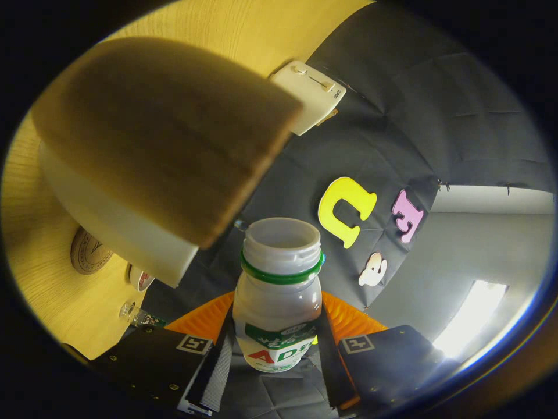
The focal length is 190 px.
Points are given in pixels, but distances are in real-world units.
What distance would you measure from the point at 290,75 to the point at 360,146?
800mm

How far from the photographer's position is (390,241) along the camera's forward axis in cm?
112.5

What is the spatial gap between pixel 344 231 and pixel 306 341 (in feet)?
3.016

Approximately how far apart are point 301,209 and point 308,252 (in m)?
0.780

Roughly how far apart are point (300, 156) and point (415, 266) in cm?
138.8

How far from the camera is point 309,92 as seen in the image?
0.371 m

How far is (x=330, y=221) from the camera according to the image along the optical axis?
3.010 feet

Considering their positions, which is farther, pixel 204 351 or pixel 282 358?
pixel 282 358

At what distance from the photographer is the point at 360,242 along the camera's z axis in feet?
3.300

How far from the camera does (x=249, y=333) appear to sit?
0.092 meters

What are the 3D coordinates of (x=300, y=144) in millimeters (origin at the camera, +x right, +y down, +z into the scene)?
(102, -355, 851)

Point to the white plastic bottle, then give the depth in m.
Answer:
(278, 302), 0.087 m

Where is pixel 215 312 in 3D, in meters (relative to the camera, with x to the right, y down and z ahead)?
(-0.041, 0.075, 0.101)

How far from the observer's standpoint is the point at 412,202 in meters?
1.224

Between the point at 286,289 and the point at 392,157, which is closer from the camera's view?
the point at 286,289

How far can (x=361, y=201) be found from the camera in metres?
1.007

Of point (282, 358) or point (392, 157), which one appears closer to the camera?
point (282, 358)

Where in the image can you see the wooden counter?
(42, 233)

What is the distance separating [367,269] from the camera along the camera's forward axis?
3.410 ft
